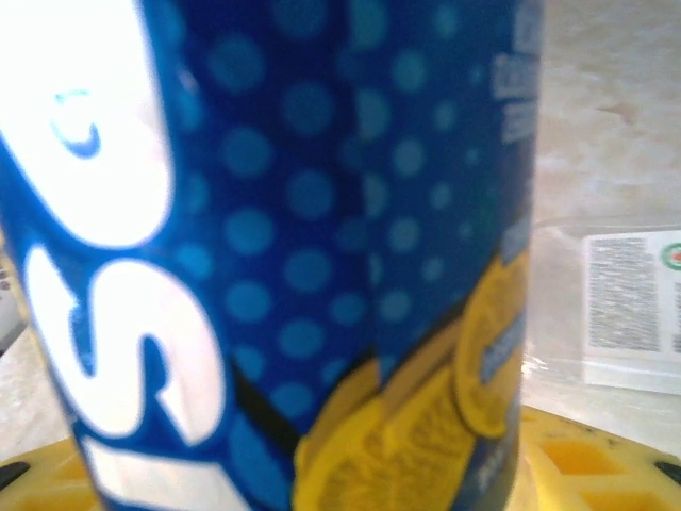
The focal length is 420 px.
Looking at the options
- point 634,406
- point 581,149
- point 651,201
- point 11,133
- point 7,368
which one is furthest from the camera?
point 7,368

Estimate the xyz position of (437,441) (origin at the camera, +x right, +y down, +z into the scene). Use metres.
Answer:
(0.014, 0.025, 0.058)

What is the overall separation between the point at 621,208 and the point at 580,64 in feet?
0.444

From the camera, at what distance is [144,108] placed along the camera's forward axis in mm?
44

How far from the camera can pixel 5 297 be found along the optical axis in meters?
0.587

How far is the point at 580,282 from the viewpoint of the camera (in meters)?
0.194

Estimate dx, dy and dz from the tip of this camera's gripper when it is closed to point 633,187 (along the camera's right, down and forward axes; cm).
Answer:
(17.8, -7.9, 15.9)

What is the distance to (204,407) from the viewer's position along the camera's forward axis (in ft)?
0.165

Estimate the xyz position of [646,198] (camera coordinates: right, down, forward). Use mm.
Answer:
(181, -36, 245)

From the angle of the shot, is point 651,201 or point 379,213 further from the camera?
point 651,201

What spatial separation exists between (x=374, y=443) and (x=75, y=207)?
0.046 meters

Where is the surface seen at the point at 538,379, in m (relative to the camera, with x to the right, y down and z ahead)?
(0.109, 0.066, 0.229)

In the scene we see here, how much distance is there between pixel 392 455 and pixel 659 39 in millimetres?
368

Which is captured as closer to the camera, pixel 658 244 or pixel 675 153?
pixel 658 244

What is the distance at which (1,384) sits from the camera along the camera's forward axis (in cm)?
53.8

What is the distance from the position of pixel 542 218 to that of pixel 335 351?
10.26 inches

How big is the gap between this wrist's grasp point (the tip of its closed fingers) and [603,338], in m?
0.140

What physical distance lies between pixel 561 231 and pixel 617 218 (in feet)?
0.102

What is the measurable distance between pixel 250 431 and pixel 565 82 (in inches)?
14.03

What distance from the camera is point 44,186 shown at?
4.7cm

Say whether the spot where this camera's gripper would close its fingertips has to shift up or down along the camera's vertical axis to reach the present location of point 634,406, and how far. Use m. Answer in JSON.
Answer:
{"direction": "down", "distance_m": 0.036}

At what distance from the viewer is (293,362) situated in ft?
0.166

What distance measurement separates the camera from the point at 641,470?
0.201 ft

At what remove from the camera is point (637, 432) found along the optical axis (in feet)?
0.646

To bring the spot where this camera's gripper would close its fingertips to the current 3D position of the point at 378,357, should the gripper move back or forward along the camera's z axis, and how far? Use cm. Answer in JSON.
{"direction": "back", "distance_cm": 3.9}

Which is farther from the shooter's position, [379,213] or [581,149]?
[581,149]

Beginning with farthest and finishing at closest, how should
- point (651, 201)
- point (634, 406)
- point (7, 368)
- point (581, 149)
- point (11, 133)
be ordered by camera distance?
point (7, 368), point (581, 149), point (651, 201), point (634, 406), point (11, 133)
